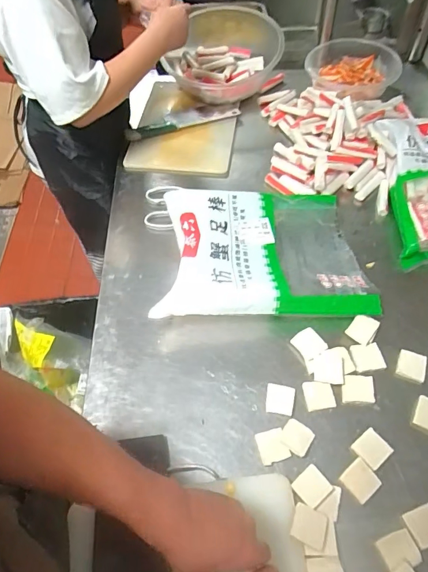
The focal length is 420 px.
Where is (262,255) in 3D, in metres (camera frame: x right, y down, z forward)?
(0.086, -0.053, 0.739)

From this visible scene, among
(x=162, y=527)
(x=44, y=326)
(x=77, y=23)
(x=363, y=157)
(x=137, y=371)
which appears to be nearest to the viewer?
(x=162, y=527)

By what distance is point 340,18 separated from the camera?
1.573 meters

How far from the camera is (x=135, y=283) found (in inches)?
31.19

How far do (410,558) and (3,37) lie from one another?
100.4cm

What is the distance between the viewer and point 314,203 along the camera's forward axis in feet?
2.791

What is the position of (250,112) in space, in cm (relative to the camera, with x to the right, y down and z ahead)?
(9.3, -44.1, 107.0)

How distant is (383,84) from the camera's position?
40.75 inches

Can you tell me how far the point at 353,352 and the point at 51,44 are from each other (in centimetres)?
72.5

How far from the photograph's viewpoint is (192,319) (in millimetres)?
727

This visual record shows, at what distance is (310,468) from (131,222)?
0.570 meters

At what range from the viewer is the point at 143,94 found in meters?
1.060

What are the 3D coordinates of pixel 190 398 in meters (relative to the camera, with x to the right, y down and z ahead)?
(-0.037, 0.176, 0.655)

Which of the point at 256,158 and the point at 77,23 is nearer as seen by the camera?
the point at 77,23

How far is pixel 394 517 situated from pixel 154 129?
3.004 feet

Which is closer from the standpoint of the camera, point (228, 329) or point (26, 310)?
point (228, 329)

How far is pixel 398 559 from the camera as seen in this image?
0.520 meters

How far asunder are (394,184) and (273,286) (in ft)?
1.238

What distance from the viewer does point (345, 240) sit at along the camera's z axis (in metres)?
0.809

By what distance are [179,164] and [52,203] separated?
3.940ft

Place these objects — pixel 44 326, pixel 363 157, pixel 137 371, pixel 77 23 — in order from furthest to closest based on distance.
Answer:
pixel 44 326 > pixel 363 157 > pixel 77 23 > pixel 137 371

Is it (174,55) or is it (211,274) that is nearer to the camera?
(211,274)

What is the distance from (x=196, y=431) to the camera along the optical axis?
0.626 metres
